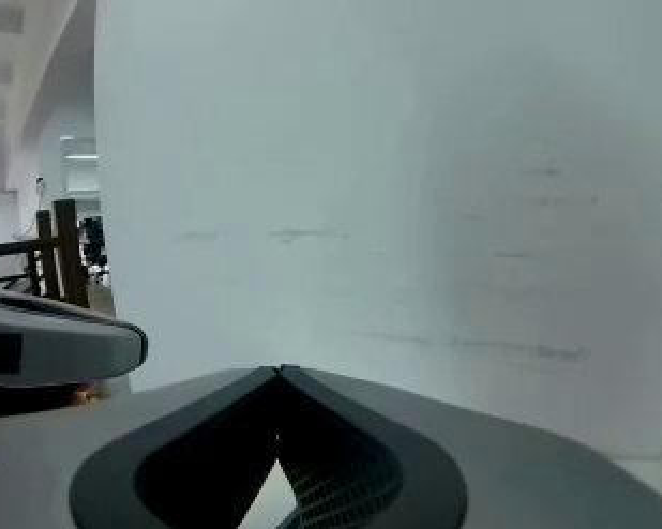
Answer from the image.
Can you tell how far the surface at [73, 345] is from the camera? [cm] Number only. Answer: 11.4
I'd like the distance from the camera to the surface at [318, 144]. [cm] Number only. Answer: 46.2
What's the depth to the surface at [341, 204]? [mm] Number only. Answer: 465
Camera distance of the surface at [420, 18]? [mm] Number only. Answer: 331
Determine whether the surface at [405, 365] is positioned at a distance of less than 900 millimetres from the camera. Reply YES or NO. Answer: YES
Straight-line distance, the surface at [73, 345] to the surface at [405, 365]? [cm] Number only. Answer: 42.2
